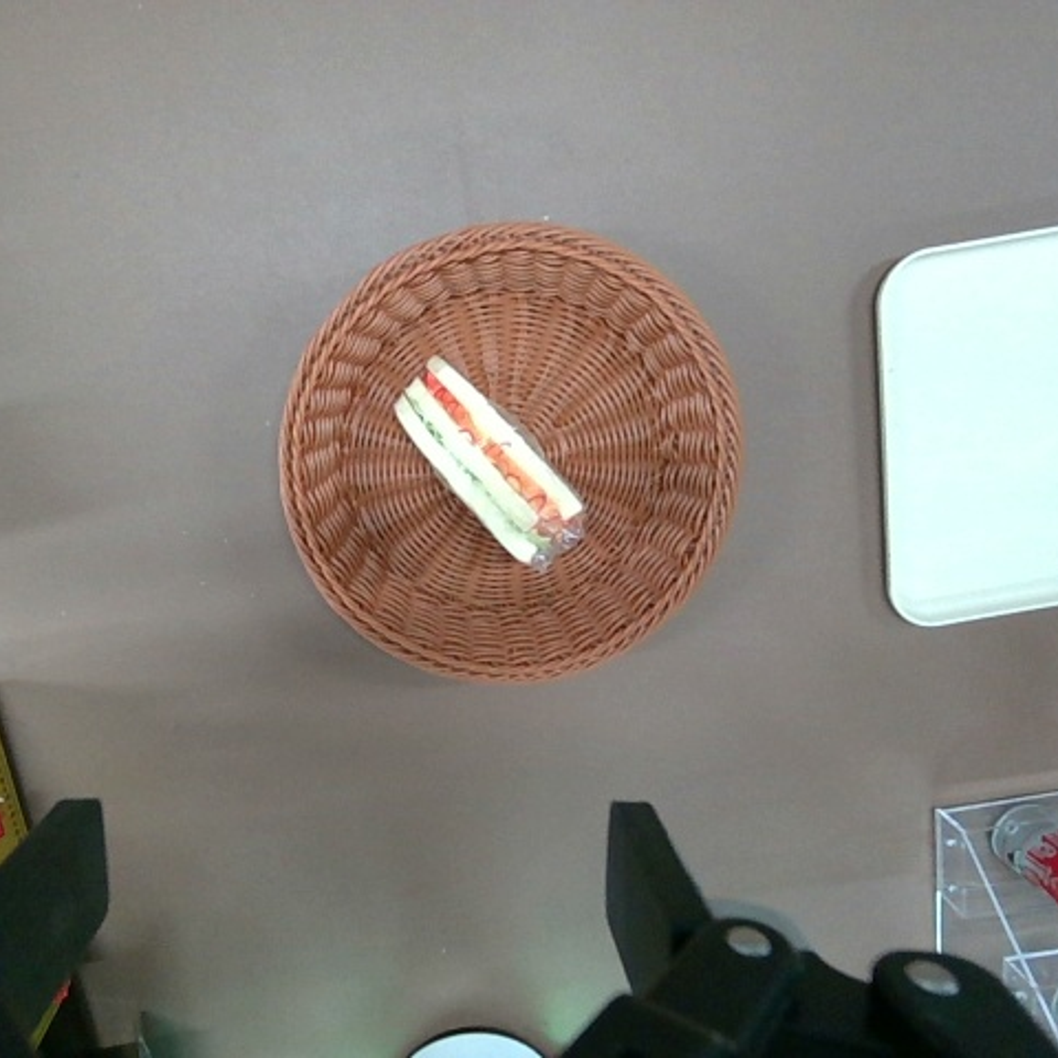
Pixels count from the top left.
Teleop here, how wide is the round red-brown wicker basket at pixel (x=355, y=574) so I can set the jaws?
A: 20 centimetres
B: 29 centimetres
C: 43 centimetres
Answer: B: 29 centimetres
